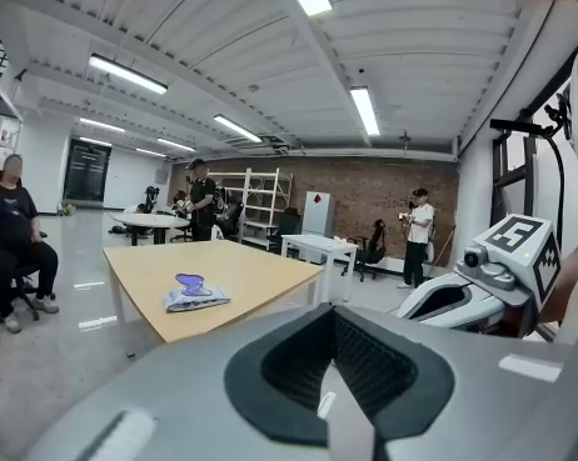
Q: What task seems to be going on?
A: The robot seems to be getting ready to pick up the pack on the table.
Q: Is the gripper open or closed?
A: The gripper looks open, with a gap between its dark pads.
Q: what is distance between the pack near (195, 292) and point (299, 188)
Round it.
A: 4.6 meters
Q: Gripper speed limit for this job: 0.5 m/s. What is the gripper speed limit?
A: The gripper speed limit is 0.5 m/s.
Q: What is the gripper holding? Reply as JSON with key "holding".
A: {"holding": null}
